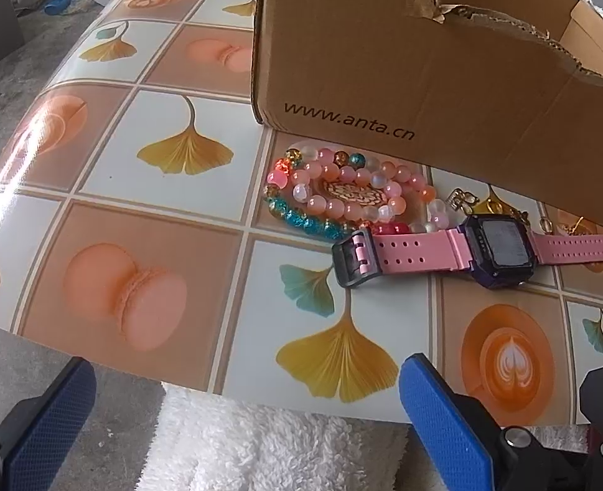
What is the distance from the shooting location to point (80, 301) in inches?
5.93

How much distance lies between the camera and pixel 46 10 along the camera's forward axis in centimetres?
106.9

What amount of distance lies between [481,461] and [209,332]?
12.0 cm

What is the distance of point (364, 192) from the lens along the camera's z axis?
0.209 m

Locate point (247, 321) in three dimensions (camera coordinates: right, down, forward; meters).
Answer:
(-0.023, 0.033, 0.162)

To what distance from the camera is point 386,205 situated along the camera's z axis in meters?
0.196

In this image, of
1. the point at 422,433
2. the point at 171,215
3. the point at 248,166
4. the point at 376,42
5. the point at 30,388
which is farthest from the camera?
the point at 30,388

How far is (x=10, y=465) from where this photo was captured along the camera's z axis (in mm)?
50

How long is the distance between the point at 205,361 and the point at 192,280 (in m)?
0.038

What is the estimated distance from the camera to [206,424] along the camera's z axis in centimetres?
16.8

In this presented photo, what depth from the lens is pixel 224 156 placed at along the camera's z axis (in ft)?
0.677

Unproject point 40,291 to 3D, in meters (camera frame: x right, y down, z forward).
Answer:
(-0.121, 0.021, 0.148)

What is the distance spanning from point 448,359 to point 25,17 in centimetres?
180.7

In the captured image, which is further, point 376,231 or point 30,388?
point 30,388

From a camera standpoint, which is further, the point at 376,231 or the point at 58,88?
the point at 58,88

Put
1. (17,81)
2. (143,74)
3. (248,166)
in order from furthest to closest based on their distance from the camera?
(17,81) > (143,74) > (248,166)

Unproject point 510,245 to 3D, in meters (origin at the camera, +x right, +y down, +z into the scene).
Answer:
(0.117, -0.001, 0.190)

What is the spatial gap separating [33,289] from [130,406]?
48.6 cm

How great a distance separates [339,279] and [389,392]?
0.187ft

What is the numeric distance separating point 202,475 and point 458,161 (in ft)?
0.740

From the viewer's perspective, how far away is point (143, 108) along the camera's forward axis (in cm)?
21.6

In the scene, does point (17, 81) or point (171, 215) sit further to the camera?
point (17, 81)

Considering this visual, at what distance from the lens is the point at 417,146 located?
0.710 feet
